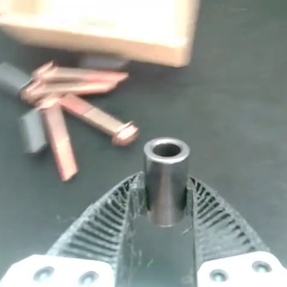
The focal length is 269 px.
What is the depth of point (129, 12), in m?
0.26
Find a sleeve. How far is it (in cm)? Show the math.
Location: (166, 173)
Edges: (145, 182), (186, 182)
Size in pixels = 186 - 145 = 41 px
True size ≈ 1.8 cm
Depth = focal length × true size / size in pixels = 269 × 1.8 / 41 = 11.8 cm
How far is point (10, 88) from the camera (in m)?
0.25
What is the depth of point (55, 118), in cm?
24.1
